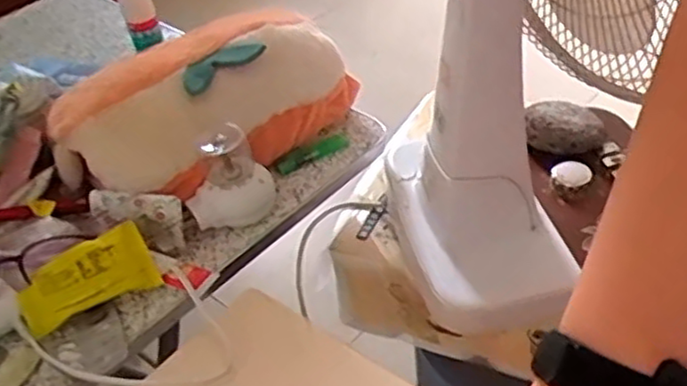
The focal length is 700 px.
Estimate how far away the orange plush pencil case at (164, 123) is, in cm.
65.2
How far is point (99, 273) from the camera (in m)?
0.54
